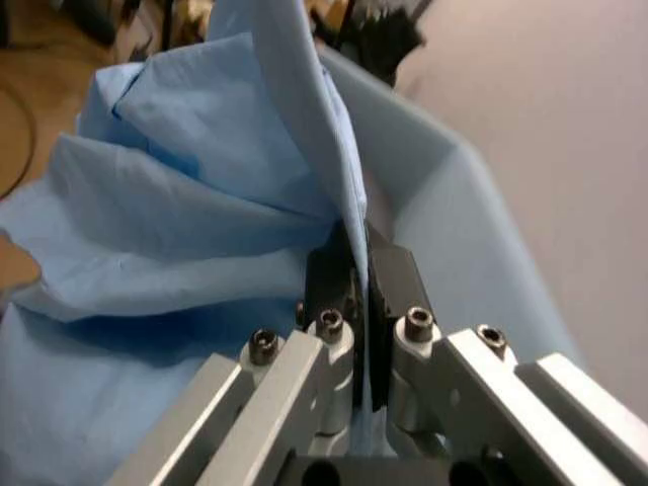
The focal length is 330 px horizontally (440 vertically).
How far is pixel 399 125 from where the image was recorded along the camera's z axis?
1.281m

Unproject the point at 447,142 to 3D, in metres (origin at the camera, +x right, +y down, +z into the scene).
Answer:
(0.476, -0.291, 1.236)

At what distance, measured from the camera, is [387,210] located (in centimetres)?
138.3

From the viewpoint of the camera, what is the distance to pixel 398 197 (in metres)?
1.355

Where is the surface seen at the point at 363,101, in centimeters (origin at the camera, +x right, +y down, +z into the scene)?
(17.1, -42.6, 130.3)

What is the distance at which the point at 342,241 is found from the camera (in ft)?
0.386

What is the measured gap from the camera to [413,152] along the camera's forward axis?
1285mm

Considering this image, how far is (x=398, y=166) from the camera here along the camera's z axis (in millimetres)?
1321

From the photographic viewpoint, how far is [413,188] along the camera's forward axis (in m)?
1.328

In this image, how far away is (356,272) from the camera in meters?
0.107

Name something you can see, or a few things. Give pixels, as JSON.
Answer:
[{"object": "blue shirt", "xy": [182, 204]}]
